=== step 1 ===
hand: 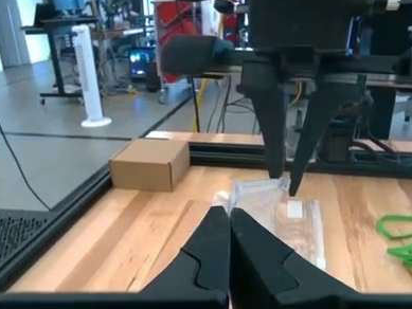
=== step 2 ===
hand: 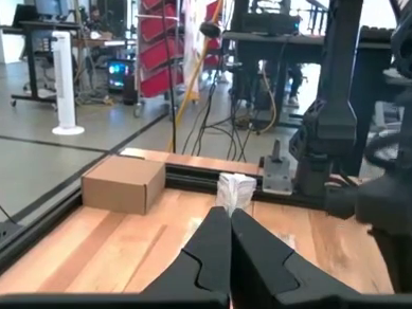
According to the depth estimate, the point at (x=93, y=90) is 4.45 metres from the camera.
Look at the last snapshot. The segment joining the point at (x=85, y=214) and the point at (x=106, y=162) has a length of 0.11 metres.
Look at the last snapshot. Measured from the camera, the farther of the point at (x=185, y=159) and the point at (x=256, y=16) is the point at (x=256, y=16).
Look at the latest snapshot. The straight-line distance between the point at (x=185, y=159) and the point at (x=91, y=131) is 2.86 metres.
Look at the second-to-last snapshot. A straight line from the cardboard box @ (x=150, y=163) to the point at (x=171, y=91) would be 3.52 metres long.
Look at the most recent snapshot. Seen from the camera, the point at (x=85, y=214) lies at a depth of 0.51 metres.
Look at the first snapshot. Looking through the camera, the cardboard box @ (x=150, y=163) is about 0.54 metres away.
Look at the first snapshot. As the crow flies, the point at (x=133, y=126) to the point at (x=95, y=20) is 1.32 metres.
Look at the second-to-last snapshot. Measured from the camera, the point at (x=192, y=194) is 0.54 metres away.
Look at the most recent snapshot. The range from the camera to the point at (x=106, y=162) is 0.59 metres.
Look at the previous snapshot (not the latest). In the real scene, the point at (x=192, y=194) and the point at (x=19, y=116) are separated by 3.94 metres, point to point.
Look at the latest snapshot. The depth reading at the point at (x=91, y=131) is 3.38 metres.
